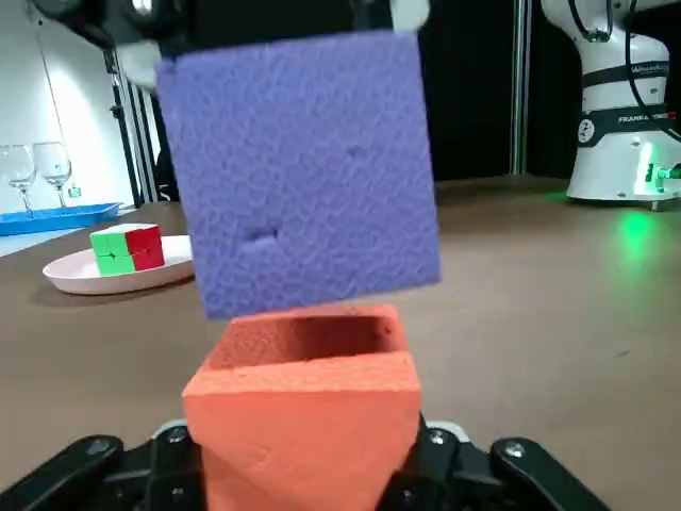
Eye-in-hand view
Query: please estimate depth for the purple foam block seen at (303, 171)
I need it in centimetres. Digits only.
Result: 8.9
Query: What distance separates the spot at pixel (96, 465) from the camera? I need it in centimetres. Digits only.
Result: 9.6
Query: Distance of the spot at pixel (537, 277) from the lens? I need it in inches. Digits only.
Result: 14.1
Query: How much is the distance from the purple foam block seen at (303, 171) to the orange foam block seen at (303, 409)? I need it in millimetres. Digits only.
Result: 55
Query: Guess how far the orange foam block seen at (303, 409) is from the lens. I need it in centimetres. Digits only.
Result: 9.7
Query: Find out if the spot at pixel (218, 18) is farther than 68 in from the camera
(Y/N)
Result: N
